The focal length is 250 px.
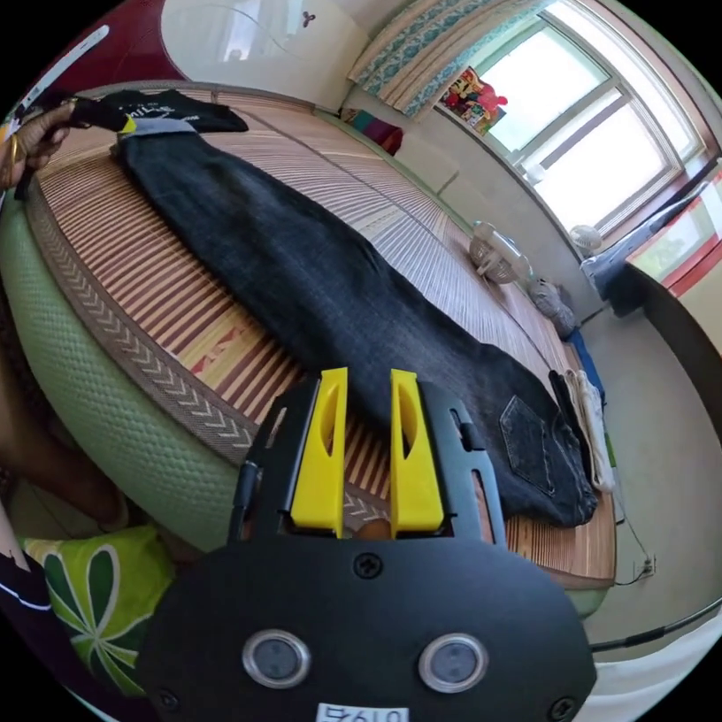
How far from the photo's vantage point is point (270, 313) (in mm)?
289

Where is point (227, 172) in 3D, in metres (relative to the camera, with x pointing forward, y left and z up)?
(0.368, 0.264, 0.371)

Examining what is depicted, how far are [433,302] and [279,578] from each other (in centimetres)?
58.5

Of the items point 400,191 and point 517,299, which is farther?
point 517,299

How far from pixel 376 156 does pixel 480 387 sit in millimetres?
1744

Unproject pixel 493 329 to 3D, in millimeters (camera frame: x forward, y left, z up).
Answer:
(737, -431, 106)

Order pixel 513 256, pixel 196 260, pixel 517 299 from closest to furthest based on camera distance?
pixel 196 260, pixel 513 256, pixel 517 299

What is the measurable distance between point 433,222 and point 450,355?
36.68 inches

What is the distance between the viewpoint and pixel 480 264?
45.51 inches

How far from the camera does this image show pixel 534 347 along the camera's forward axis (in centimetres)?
101.4

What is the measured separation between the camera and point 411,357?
40.1cm

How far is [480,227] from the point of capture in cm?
105.2

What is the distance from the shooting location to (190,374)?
22.4cm

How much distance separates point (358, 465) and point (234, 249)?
0.328 meters

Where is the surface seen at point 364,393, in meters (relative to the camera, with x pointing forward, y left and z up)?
(0.308, -0.004, -0.040)

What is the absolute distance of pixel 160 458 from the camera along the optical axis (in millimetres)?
188

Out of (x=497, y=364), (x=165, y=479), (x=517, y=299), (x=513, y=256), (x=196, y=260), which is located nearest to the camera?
(x=165, y=479)

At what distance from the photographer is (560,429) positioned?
575 mm

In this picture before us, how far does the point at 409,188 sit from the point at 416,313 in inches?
48.72

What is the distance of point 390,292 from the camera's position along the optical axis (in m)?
0.452

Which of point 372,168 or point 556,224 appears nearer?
point 372,168

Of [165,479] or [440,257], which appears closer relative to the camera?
[165,479]

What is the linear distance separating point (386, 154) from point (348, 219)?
178.4 centimetres
